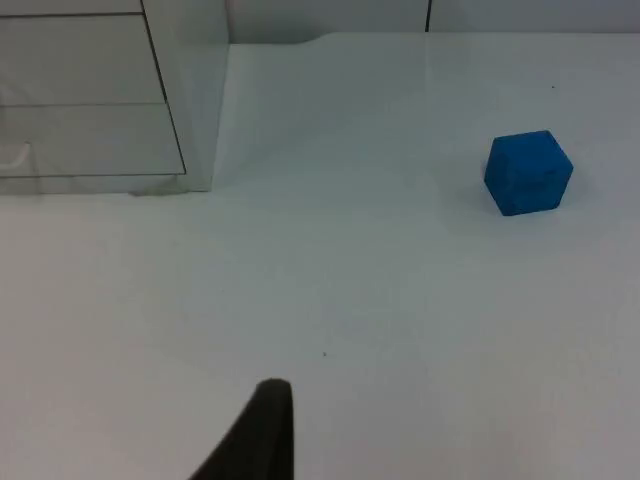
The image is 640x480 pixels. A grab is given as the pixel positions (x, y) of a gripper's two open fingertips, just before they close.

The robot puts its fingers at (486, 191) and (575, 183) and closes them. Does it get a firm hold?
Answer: Yes

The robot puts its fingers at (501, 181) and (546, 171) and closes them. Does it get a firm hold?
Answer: No

